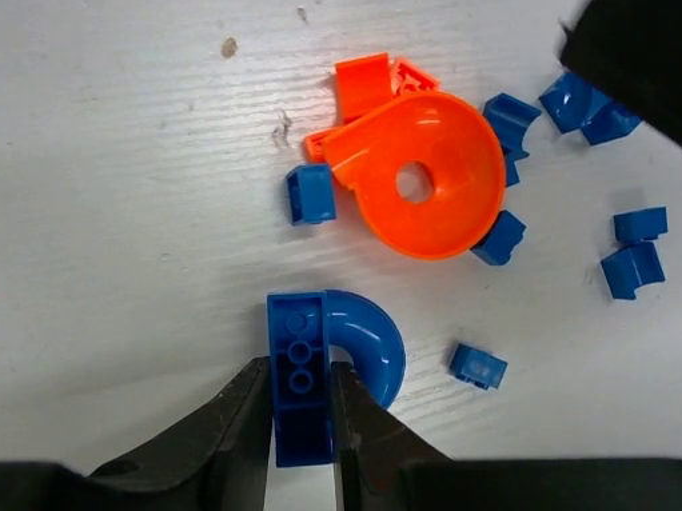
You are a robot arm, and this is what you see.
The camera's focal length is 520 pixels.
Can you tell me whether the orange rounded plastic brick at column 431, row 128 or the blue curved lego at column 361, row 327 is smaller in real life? blue curved lego
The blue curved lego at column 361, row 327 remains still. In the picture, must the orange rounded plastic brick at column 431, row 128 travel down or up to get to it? down
